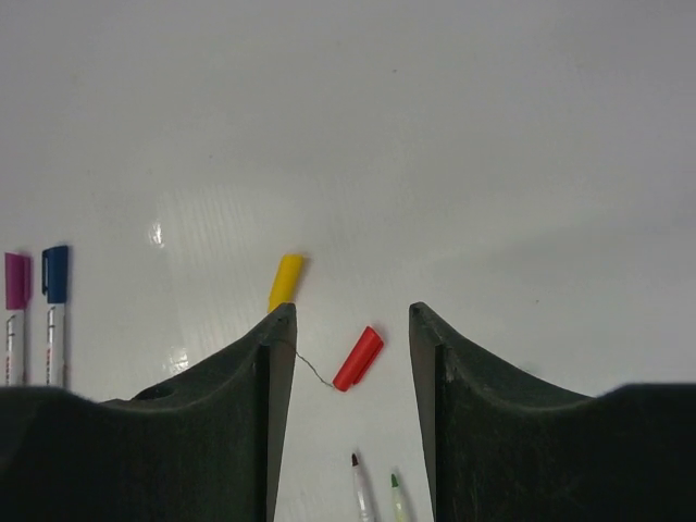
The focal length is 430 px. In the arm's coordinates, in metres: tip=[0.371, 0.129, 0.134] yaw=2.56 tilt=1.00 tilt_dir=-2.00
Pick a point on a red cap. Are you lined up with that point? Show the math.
Red cap: at (368, 347)
Going straight down, the gripper lands at: (395, 309)
Offset right in the picture ≈ -0.015 m
Offset up in the picture ≈ -0.022 m
Picture right, in the arm's axes = (cos(yaw), sin(yaw)) = (cos(2.56), sin(2.56)) = (-0.836, 0.549)
Picture up, in the arm's axes = (-sin(yaw), cos(yaw)) = (-0.549, -0.836)
Move = offset right × picture right + offset up × picture up = -0.015 × (-0.836, 0.549) + (-0.022) × (-0.549, -0.836) = (0.025, 0.010) m
Target = tip + move = (0.371, 0.129) + (0.025, 0.010) = (0.396, 0.139) m
Distance to move = √(0.025² + 0.010²) = 0.027 m
Lined up (within 0.02 m)? 0.027 ≥ 0.02, so no
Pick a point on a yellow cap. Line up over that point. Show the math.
Yellow cap: at (290, 263)
Going straight down, the gripper lands at: (395, 309)
Offset right in the picture ≈ -0.063 m
Offset up in the picture ≈ 0.028 m
Picture right, in the arm's axes = (cos(yaw), sin(yaw)) = (cos(2.56), sin(2.56)) = (-0.836, 0.549)
Picture up, in the arm's axes = (-sin(yaw), cos(yaw)) = (-0.549, -0.836)
Move = offset right × picture right + offset up × picture up = -0.063 × (-0.836, 0.549) + 0.028 × (-0.549, -0.836) = (0.037, -0.058) m
Target = tip + move = (0.371, 0.129) + (0.037, -0.058) = (0.408, 0.071) m
Distance to move = √(0.037² + (-0.058)²) = 0.069 m
Lined up before the move (within 0.02 m)? 0.069 ≥ 0.02, so no
